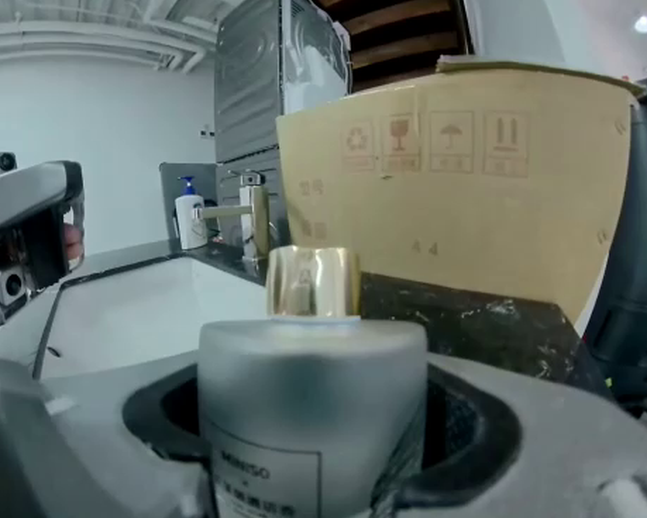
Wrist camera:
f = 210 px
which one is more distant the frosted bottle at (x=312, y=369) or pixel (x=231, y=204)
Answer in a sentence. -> Pixel (x=231, y=204) is further.
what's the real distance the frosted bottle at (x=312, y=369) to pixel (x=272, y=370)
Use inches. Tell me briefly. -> About 0.5 inches apart.
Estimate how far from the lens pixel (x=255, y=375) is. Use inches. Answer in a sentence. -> Its depth is about 2.6 inches.
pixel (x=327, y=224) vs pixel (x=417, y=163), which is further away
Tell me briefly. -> Pixel (x=327, y=224), by depth.
